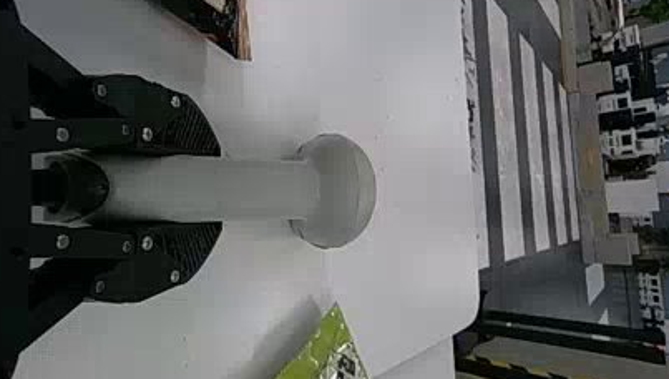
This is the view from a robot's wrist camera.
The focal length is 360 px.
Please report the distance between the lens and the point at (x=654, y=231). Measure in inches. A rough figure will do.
438 inches
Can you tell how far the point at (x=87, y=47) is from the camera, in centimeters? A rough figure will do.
17 centimeters
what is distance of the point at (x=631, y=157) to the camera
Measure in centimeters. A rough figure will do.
765 centimeters
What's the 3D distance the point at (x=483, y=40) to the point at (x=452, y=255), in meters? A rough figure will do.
2.93 meters
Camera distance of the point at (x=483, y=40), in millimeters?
2861 millimeters
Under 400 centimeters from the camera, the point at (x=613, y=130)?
No
